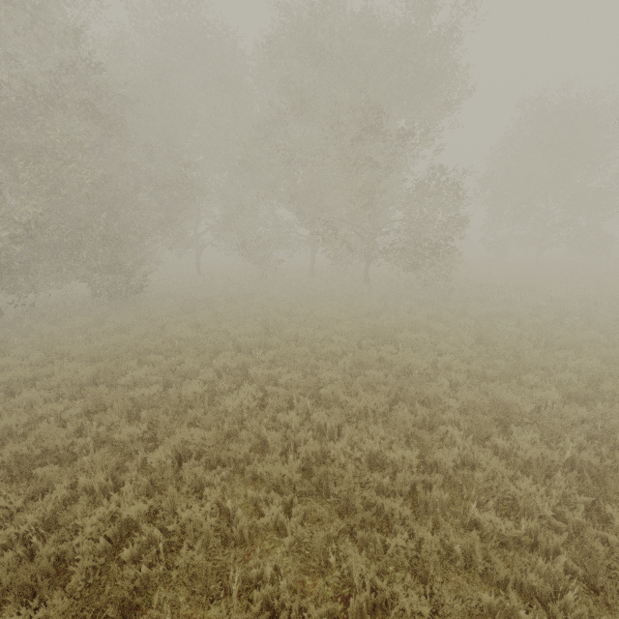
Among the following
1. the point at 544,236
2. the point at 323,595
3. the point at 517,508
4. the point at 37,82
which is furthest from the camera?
the point at 544,236

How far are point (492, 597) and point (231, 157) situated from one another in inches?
945

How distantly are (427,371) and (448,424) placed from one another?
2145 millimetres

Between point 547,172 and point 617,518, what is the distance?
24.9 meters

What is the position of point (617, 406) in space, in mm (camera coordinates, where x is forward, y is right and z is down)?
(6203, 6174, 1948)

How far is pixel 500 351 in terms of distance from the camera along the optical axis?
8961mm

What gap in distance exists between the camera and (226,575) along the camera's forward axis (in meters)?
3.80

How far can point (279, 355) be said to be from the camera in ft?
30.2

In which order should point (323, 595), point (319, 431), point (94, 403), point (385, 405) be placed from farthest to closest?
point (94, 403), point (385, 405), point (319, 431), point (323, 595)

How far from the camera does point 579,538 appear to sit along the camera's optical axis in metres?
4.02

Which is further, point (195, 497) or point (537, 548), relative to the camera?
point (195, 497)

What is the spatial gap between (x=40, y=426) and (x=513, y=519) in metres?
8.62

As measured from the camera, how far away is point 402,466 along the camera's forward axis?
201 inches

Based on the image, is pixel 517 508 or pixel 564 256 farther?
pixel 564 256

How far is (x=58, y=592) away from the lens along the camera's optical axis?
3.36 metres

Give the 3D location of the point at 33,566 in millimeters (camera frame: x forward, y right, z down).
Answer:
(3619, -3229, 3003)

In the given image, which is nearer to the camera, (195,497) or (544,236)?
(195,497)

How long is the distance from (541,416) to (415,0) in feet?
58.2

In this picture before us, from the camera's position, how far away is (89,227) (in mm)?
13625

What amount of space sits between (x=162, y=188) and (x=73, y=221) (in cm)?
465

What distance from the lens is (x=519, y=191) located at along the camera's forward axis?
24.2 m

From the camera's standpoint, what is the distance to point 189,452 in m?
5.69

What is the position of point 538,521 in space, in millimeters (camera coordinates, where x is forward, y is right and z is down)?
(3938, 2910, 2701)
